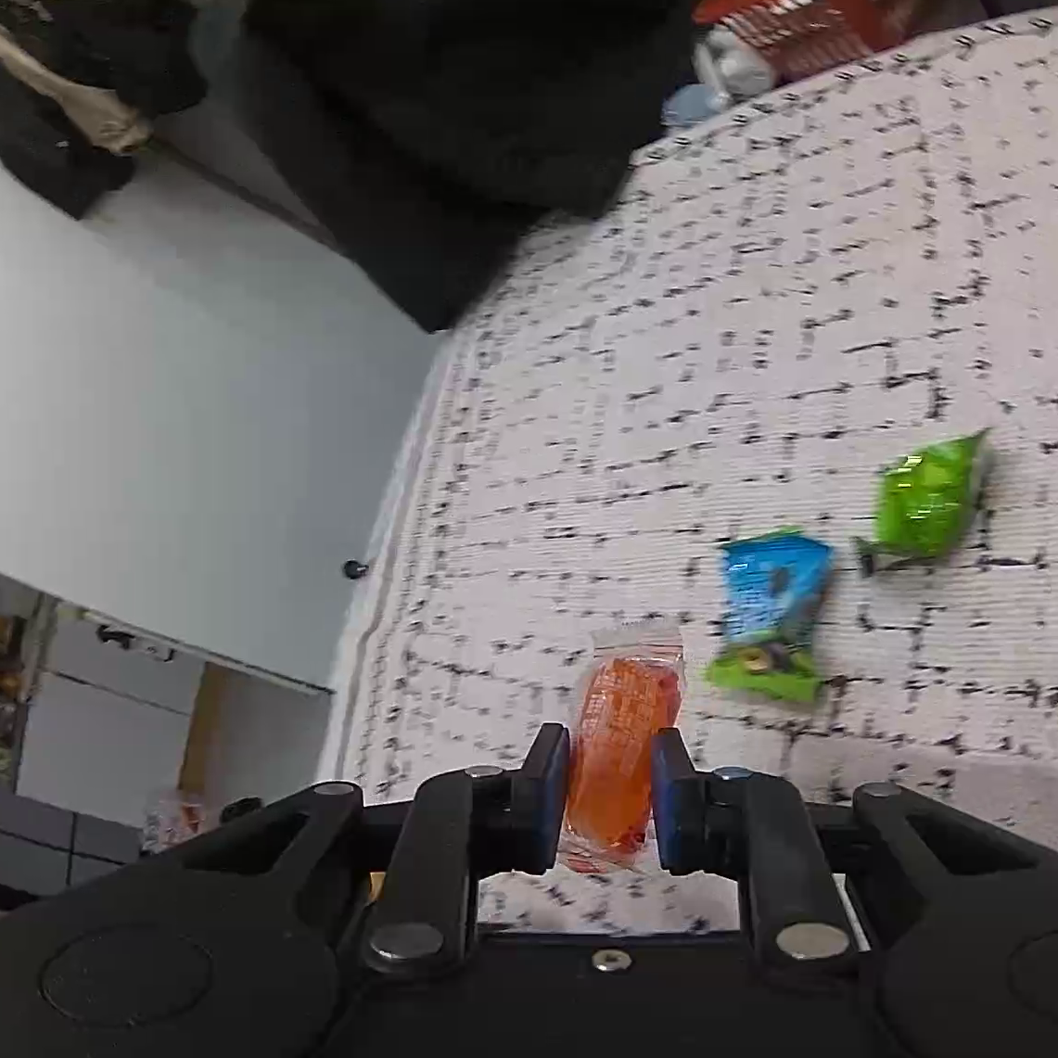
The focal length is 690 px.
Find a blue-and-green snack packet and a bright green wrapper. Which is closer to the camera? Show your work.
Blue-and-green snack packet: pixel (779, 572), depth ≈ 24.1 cm
Bright green wrapper: pixel (928, 493), depth ≈ 19.1 cm
Comparison: 19.1 < 24.1
Closer: bright green wrapper
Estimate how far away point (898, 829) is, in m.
0.08
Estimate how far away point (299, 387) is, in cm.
132.0
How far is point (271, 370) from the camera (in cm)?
127.4
